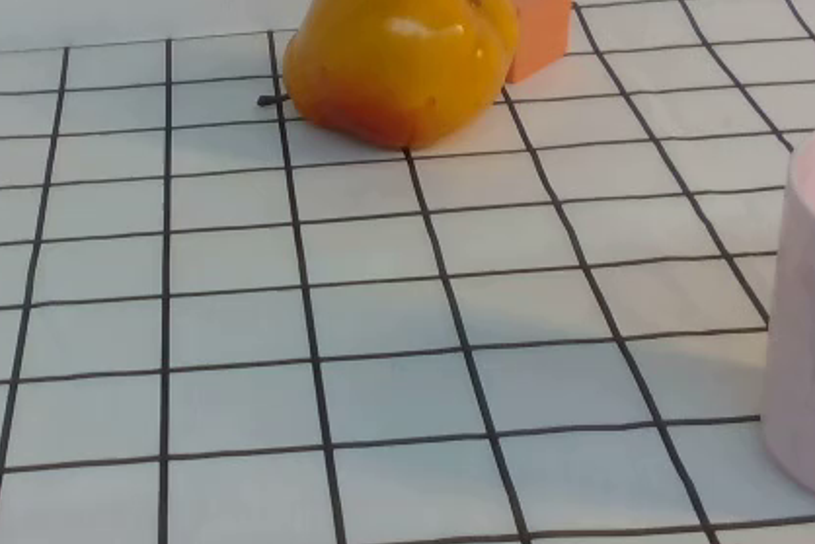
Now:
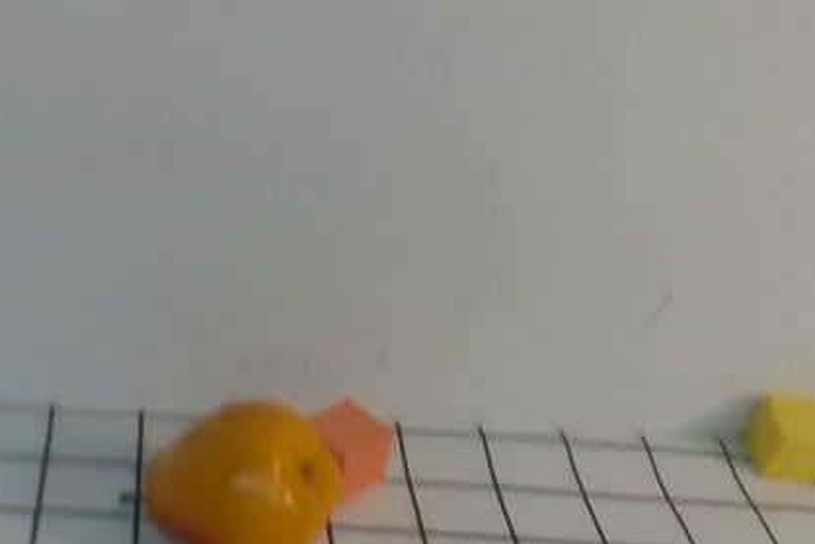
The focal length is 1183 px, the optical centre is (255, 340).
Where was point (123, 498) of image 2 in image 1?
[263, 101]
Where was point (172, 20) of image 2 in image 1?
out of view
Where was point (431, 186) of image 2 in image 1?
out of view
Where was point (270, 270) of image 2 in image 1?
out of view
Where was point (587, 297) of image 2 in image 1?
out of view
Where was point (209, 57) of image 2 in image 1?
out of view
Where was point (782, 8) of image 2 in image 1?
out of view
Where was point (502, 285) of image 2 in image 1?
out of view
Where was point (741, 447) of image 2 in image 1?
out of view
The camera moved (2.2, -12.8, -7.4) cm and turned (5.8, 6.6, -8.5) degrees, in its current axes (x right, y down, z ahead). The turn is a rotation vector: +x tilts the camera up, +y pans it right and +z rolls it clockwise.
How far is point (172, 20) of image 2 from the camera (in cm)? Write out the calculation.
Same point in image 1: out of view, so can't triangulate
Depth by eye ≈ 51.3 cm
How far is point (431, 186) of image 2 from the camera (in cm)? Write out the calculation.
Same point in image 1: out of view, so can't triangulate
Depth by eye ≈ 57.7 cm
